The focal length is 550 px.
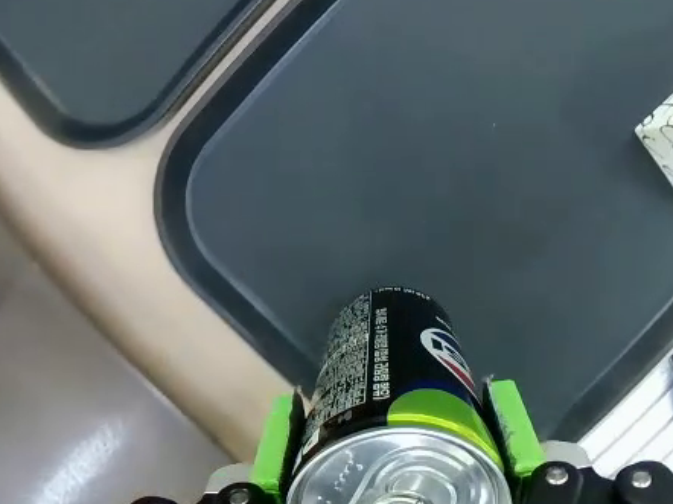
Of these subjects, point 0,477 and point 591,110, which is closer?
point 591,110

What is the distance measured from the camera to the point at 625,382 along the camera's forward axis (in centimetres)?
27.1

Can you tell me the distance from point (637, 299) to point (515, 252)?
0.08 m

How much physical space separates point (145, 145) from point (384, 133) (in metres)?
0.13

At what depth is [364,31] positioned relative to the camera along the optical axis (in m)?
0.26

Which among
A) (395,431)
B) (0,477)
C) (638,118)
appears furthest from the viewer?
(0,477)

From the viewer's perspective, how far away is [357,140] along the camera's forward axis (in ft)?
0.88

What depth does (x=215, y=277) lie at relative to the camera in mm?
283

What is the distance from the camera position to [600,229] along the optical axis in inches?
10.31

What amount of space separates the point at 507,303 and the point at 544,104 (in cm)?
10.3

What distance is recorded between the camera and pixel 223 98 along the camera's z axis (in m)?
0.27

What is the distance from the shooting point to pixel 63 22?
271 mm

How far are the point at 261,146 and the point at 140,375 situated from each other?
5.76 inches

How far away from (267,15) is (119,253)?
0.491 feet

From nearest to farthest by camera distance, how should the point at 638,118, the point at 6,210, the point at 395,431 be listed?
the point at 395,431
the point at 638,118
the point at 6,210

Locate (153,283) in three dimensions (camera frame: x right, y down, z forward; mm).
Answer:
(-100, 17, 291)

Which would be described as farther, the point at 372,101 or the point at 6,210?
the point at 6,210

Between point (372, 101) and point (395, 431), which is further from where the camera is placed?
point (372, 101)

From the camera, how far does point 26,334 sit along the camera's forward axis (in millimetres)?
303

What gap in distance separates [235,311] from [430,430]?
0.19 m

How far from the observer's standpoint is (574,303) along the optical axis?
269 mm

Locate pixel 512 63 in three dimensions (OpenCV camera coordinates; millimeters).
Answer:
(86, -93, 253)

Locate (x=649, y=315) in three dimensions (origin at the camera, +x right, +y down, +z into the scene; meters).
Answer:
(0.170, 0.035, 0.266)
